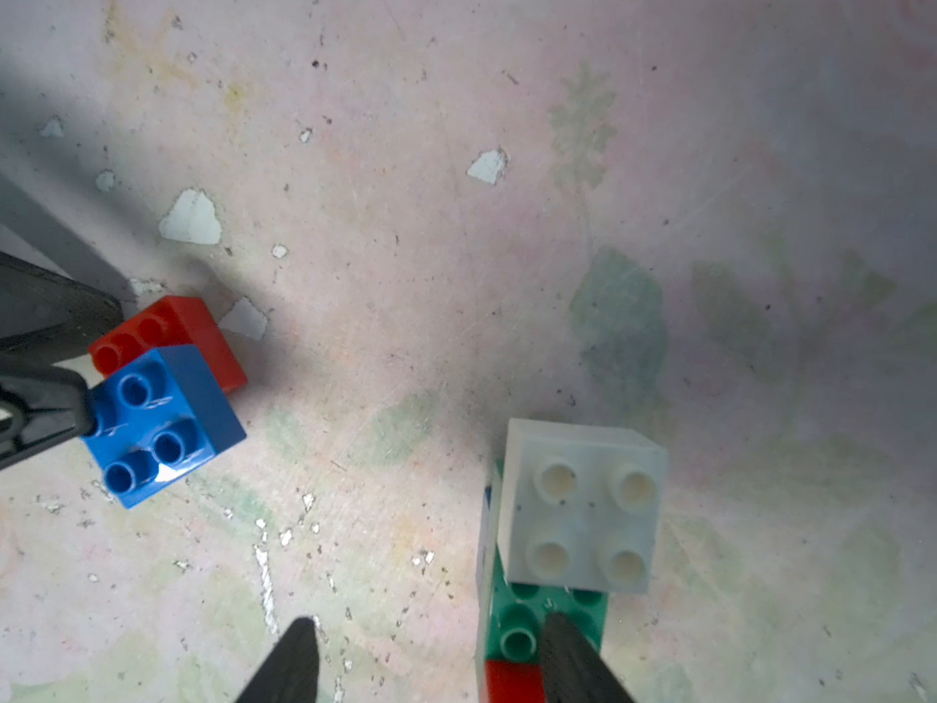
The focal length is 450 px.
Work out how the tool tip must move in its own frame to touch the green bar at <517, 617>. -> Right: 1.0 inches, then down: 0.8 inches, then forward: 0.7 inches.
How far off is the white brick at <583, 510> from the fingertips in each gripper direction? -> Right: 1.4 inches, then up: 0.8 inches, then forward: 0.5 inches.
